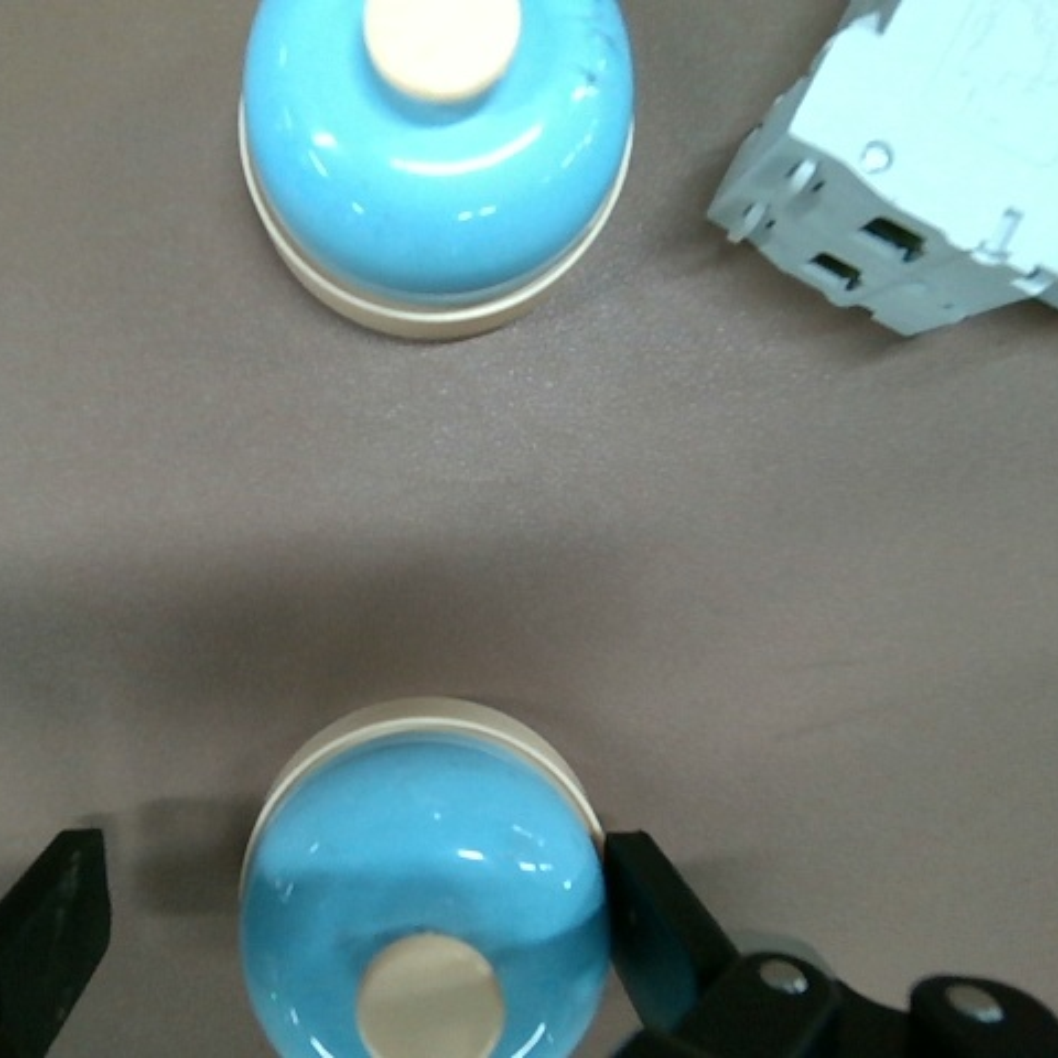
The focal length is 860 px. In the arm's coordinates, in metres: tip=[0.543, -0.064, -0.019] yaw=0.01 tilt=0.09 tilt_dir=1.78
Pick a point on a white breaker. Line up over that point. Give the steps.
White breaker: at (929, 177)
Where the gripper would land: (356, 842)
Gap right in the image ≈ 0.082 m
Gap up in the image ≈ 0.106 m
Image right, in the arm's axes = (cos(yaw), sin(yaw)) = (cos(0.01), sin(0.01)) = (1.000, 0.010)
Image up, in the arm's axes = (-sin(yaw), cos(yaw)) = (-0.010, 1.000)
Move = gap right × image right + gap up × image up = 0.082 × (1.000, 0.010) + 0.106 × (-0.010, 1.000) = (0.081, 0.107) m
Target = tip + move = (0.543, -0.064) + (0.081, 0.107) = (0.624, 0.043) m
Length of the move = √(0.081² + 0.107²) = 0.134 m
Lined up before the move (within 0.02 m)? 0.134 ≥ 0.02, so no
